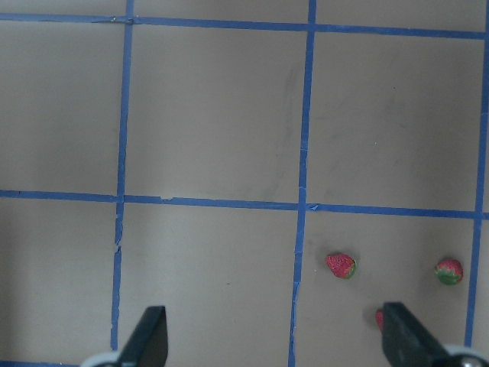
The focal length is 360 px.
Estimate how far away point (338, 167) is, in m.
0.47
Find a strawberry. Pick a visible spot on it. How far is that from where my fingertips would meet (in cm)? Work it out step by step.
Where the fingertips would meet: pixel (272, 312), depth ≈ 16.0 cm
Strawberry: pixel (341, 264), depth ≈ 45.1 cm
Forward = object depth - fingertip depth = 45.1 - 16.0 = 29.1 cm
Right of the fingertips ≈ 11.0 cm
Down from the fingertips ≈ 4.3 cm
Straight-line distance = √(forward² + right² + down²) = √(29.1² + 11.0² + 4.3²) = 31.4 cm
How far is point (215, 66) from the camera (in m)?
0.47
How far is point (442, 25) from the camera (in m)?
0.46
